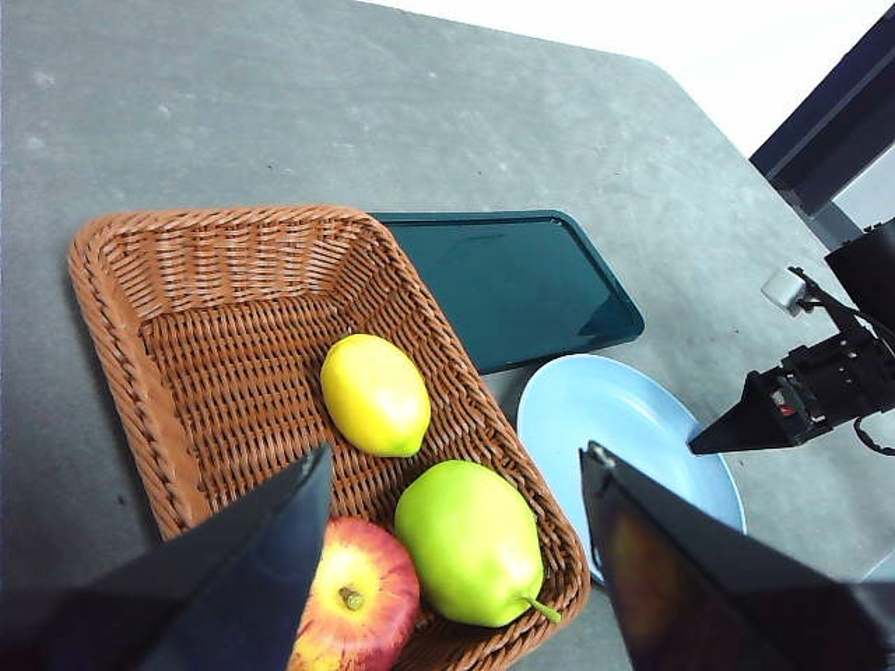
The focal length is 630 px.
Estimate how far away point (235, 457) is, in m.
0.348
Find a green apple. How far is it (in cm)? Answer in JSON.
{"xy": [471, 540], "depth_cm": 30.3}
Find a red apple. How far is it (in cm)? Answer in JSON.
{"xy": [353, 600], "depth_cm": 26.6}
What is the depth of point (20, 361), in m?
0.341
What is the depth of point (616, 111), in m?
0.920
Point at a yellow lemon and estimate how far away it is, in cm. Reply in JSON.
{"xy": [375, 396], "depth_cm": 34.9}
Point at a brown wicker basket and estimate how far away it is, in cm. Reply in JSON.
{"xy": [211, 267], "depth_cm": 39.2}
